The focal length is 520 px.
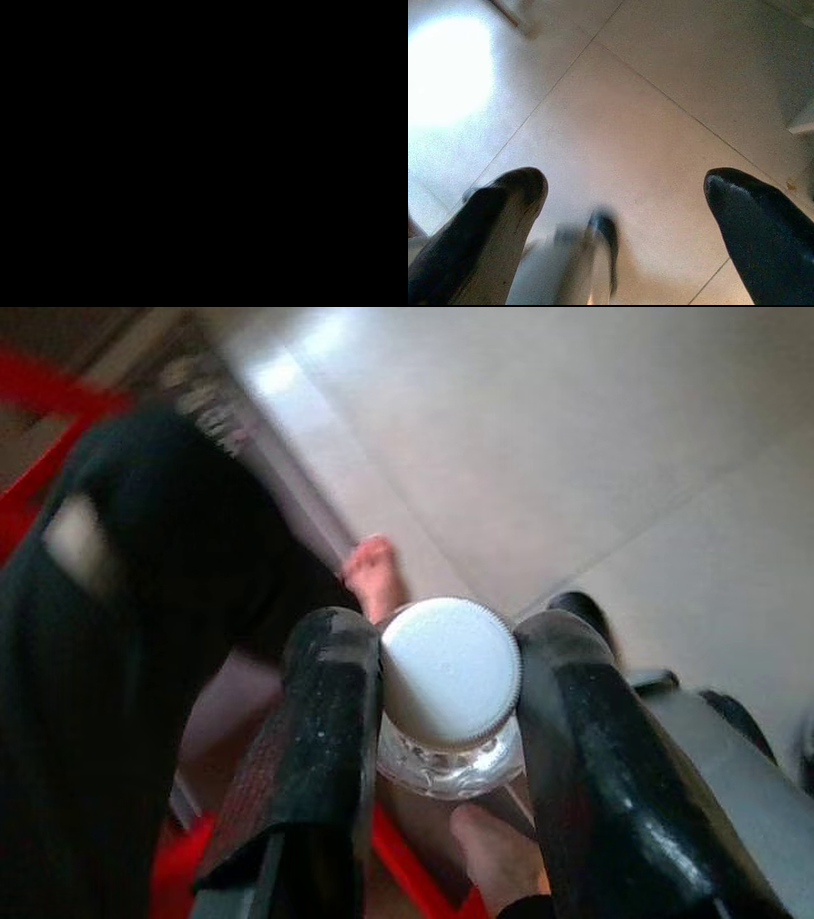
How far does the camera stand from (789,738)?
580 mm

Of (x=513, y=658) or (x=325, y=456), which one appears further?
(x=325, y=456)

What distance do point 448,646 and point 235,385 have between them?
2.544 feet

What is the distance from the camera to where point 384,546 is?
663 millimetres

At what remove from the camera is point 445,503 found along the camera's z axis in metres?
0.668

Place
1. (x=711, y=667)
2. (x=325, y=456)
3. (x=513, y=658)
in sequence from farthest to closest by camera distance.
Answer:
(x=325, y=456) > (x=711, y=667) > (x=513, y=658)

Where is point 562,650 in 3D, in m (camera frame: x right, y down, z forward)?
(0.023, 0.006, 0.078)

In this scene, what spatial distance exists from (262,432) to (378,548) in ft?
0.844

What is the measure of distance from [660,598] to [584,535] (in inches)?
4.65

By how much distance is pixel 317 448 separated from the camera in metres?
0.711

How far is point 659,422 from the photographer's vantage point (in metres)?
0.621

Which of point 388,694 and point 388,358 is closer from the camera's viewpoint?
point 388,694

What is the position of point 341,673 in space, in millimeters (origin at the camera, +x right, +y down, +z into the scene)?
(-9, 9, 70)

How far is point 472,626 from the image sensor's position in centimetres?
9.3

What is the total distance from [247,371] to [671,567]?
0.635 metres

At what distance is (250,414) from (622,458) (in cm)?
51.3

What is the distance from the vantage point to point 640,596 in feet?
2.047

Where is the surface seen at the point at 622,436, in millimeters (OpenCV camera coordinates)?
(261, -214, 628)

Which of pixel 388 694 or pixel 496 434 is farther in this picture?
pixel 496 434

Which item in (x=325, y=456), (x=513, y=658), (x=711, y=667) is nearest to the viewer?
(x=513, y=658)

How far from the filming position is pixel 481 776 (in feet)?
0.364

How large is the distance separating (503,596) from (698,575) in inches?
9.19

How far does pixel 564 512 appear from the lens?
0.640 meters
